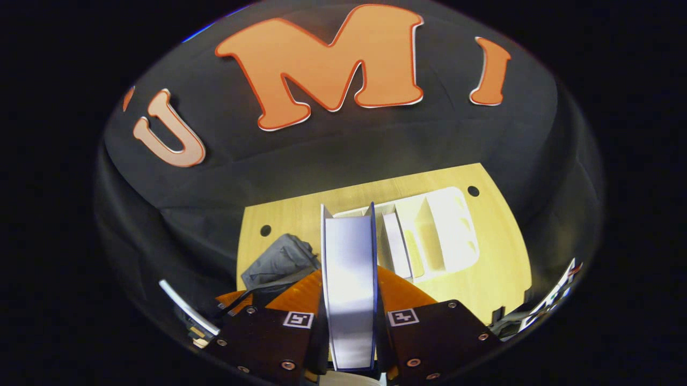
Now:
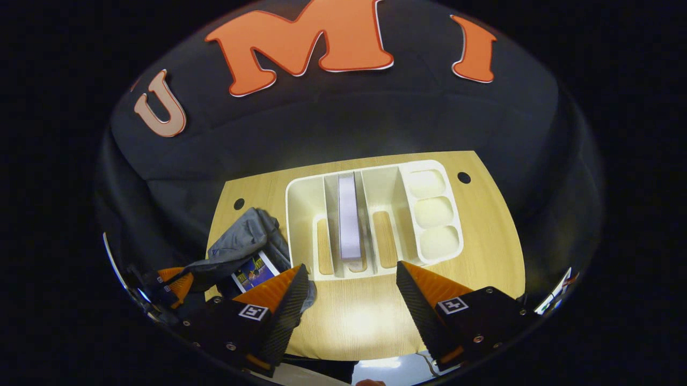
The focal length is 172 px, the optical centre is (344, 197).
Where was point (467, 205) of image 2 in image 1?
[478, 217]
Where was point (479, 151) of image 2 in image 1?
[483, 163]
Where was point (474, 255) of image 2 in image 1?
[485, 259]
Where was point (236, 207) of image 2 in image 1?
[263, 233]
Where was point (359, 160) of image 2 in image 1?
[380, 182]
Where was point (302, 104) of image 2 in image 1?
[335, 138]
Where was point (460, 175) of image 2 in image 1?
[470, 189]
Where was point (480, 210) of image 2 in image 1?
[488, 219]
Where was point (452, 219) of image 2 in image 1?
[470, 236]
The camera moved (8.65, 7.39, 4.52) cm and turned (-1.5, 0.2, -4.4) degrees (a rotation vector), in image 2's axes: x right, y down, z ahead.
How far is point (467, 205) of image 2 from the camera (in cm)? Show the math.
Match in image 1: (478, 217)
Lens distortion: too large to triangulate
Estimated depth ≈ 45.5 cm
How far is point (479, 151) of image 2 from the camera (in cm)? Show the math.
Match in image 1: (483, 163)
Lens distortion: too large to triangulate
Estimated depth ≈ 55.6 cm
